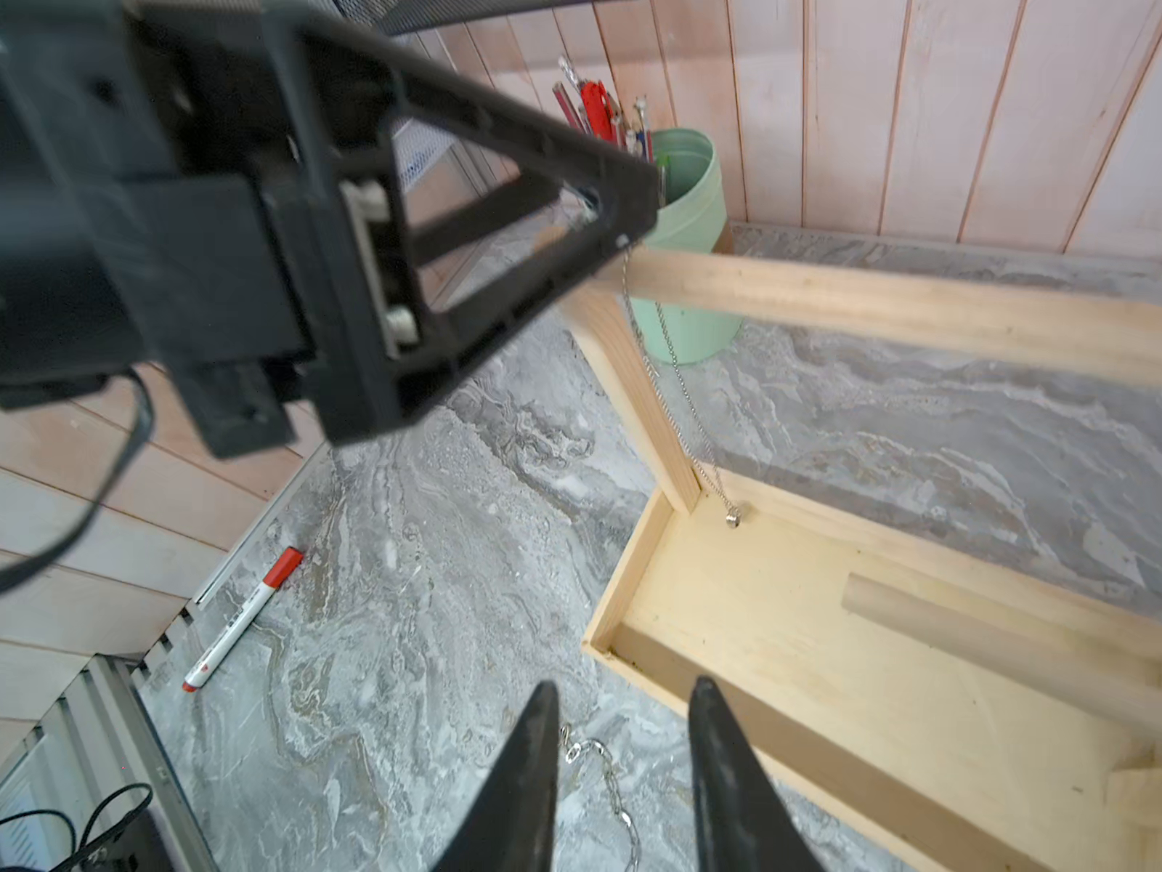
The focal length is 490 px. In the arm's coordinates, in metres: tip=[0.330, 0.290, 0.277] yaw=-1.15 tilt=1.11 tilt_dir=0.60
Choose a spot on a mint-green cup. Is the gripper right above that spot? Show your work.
Mint-green cup: pixel (697, 340)
Going straight down, the gripper lands at: (773, 771)
Error right in the image ≈ -0.017 m
Error up in the image ≈ 0.312 m
Image right, in the arm's axes = (cos(yaw), sin(yaw)) = (cos(-1.15), sin(-1.15)) = (0.408, -0.913)
Image up, in the arm's axes = (-sin(yaw), cos(yaw)) = (0.913, 0.408)
Move = error right × image right + error up × image up = -0.017 × (0.408, -0.913) + 0.312 × (0.913, 0.408) = (0.278, 0.143) m
Goal = tip + move = (0.330, 0.290) + (0.278, 0.143) = (0.608, 0.433) m
Distance to move = √(0.278² + 0.143²) = 0.313 m
Lined up (within 0.02 m)? 0.313 ≥ 0.02, so no
